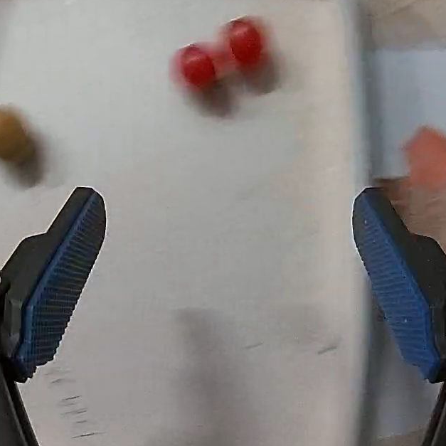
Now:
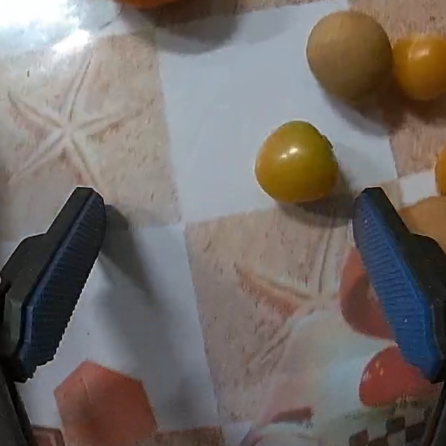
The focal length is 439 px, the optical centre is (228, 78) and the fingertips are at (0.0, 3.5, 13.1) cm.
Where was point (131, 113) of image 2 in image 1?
out of view
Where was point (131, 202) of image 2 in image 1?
[444, 35]
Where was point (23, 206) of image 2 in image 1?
[389, 31]
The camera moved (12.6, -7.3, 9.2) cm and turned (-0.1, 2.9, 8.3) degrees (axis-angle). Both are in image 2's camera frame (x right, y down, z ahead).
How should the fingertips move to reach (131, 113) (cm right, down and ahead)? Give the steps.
Match in image 1: out of view, so can't triangulate
Estimated depth ≈ 13.1 cm
Right of the camera = (x - centre x) · depth / focal length = (131 - 228) · 13.1 / 439 = -2.9 cm
Down from the camera = (y - centre y) · depth / focal length = (113 - 78) · 13.1 / 439 = 1.0 cm
Offset = (right, down, depth) - fingertips = (-2.9, 1.0, 13.1) - (0.0, 3.5, 13.1) = (-2.9, -2.5, 0.0) cm
Would the fingertips close on that exact spot? no
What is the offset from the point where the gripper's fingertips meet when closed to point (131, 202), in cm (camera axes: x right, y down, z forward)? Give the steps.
Match in image 1: (444, 35)
Lens distortion: too large to triangulate
Estimated depth ≈ 12.2 cm
Right of the camera ≈ -2.8 cm
Down from the camera ≈ 3.6 cm
Offset = (right, down, depth) - fingertips = (-2.8, 3.6, 12.2) - (0.0, 3.5, 13.1) = (-2.8, 0.1, -0.9) cm
Would the fingertips close on that exact spot? maybe
